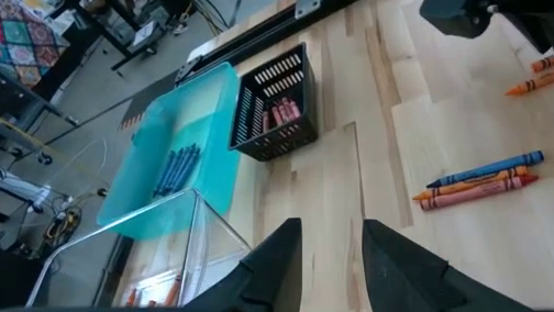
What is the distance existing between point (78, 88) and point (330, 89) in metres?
5.435

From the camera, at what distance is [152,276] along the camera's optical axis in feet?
1.514

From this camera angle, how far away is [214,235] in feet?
1.057

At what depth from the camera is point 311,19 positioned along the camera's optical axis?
62.4cm

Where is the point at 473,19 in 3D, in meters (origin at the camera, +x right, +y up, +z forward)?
(0.139, 0.097, 0.245)

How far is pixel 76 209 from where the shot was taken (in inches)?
111.29

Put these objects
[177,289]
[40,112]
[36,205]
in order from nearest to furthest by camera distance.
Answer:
[177,289] < [36,205] < [40,112]

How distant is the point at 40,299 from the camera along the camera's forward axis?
40.1 cm

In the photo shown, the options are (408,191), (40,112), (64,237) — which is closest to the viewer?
(408,191)

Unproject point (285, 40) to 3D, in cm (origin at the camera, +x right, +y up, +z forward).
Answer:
(1.6, 20.8, 64.9)

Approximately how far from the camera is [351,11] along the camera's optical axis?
0.580m

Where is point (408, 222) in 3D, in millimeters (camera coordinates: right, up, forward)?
(115, -58, 303)

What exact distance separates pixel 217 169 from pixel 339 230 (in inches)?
7.29

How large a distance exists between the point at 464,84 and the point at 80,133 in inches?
164.51

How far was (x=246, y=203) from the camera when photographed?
442 millimetres

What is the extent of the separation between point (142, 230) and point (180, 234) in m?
0.053

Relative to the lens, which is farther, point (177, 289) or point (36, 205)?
point (36, 205)

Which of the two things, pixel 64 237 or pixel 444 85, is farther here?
pixel 64 237

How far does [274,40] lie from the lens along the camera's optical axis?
2.168ft

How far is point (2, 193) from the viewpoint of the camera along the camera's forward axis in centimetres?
347.4

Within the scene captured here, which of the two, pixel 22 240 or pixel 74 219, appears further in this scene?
pixel 22 240

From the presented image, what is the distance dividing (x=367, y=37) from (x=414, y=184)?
0.270 m

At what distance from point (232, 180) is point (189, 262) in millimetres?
200
